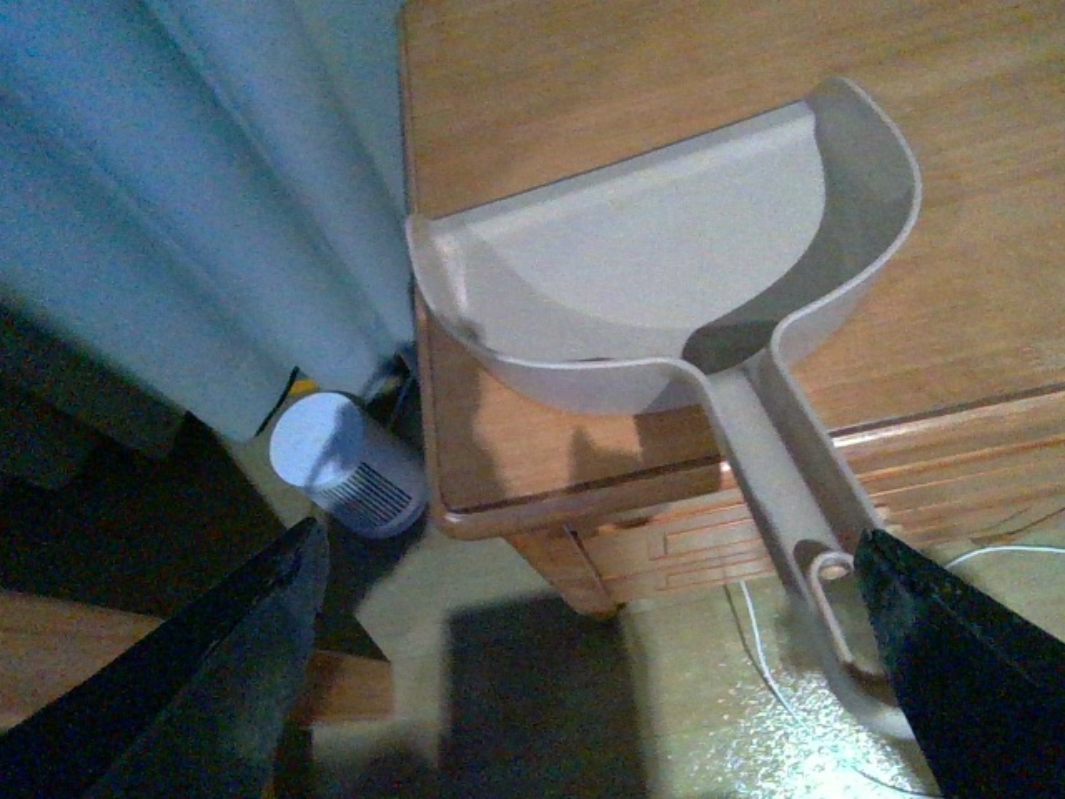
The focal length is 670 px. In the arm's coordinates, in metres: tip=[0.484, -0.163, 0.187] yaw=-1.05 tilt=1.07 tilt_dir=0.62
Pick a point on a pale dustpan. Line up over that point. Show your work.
Pale dustpan: pixel (666, 250)
Going straight down, the gripper lands at: (647, 764)
Error right in the picture ≈ 0.033 m
Error up in the picture ≈ 0.210 m
Picture right, in the arm's axes = (cos(yaw), sin(yaw)) = (cos(-1.05), sin(-1.05)) = (0.498, -0.867)
Picture up, in the arm's axes = (-sin(yaw), cos(yaw)) = (0.867, 0.498)
Move = error right · picture right + error up · picture up = 0.033 · (0.498, -0.867) + 0.210 · (0.867, 0.498) = (0.199, 0.076) m
Goal = tip + move = (0.484, -0.163) + (0.199, 0.076) = (0.683, -0.087) m
Length of the move = √(0.199² + 0.076²) = 0.213 m
Already lined up (within 0.02 m)? 0.213 ≥ 0.02, so no
